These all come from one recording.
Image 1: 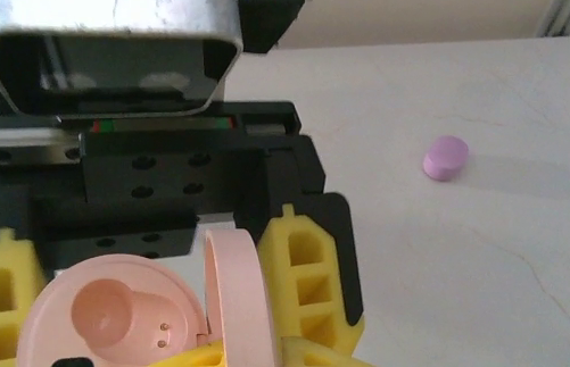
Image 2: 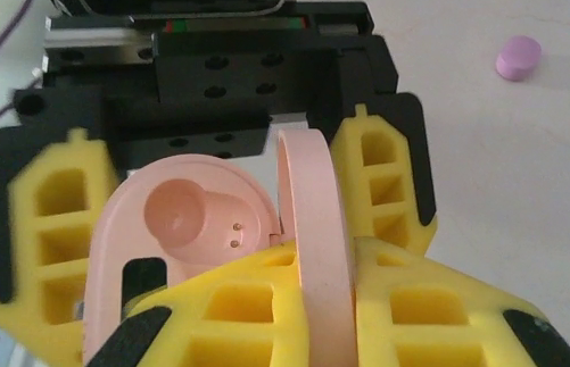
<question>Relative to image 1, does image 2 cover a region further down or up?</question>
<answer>Down.</answer>
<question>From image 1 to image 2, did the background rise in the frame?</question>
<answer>Yes.</answer>
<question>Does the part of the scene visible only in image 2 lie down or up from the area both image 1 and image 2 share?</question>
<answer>Down.</answer>
